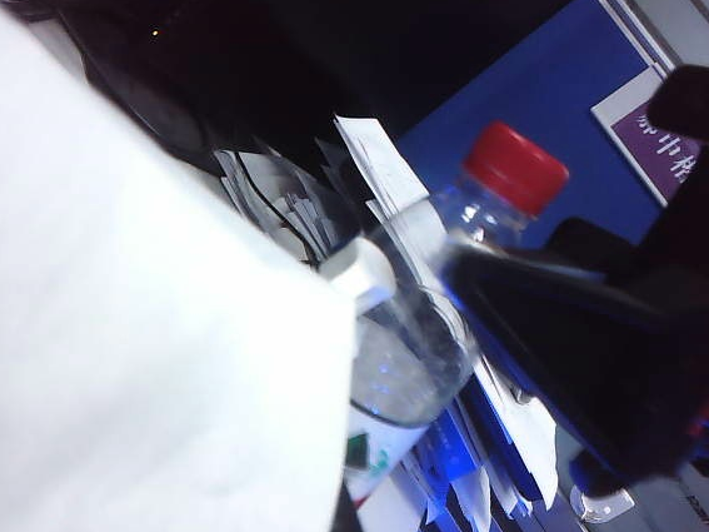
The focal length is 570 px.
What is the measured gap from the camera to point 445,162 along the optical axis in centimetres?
72.1

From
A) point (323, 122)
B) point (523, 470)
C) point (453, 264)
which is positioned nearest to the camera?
point (453, 264)

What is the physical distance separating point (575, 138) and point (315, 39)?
341 mm

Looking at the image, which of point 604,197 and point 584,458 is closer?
point 584,458

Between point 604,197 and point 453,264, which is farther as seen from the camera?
point 604,197

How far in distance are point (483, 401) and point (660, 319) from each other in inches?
13.04

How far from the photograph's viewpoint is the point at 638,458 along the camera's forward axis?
0.16 m

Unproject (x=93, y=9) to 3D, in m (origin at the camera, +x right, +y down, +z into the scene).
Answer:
(-0.216, -0.213, 0.478)

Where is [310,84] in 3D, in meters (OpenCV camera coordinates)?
(-0.043, -0.178, 0.557)

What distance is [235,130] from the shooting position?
60.8cm

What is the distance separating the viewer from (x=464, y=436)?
473mm

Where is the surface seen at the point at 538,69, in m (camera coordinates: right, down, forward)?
(0.222, -0.237, 0.674)

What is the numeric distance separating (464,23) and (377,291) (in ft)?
1.66

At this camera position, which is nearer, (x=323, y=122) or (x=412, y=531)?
(x=412, y=531)

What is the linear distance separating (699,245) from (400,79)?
0.47 meters

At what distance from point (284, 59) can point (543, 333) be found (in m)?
0.44

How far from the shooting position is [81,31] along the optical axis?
1.521ft

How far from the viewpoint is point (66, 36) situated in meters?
0.46

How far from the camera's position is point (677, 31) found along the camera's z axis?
2.250 ft

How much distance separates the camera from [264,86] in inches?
21.15

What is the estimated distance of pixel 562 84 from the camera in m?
0.67

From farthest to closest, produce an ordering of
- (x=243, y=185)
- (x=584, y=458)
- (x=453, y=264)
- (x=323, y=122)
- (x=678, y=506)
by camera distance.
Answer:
(x=678, y=506) > (x=323, y=122) > (x=243, y=185) > (x=584, y=458) > (x=453, y=264)

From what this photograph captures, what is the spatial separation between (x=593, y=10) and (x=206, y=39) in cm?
45.2
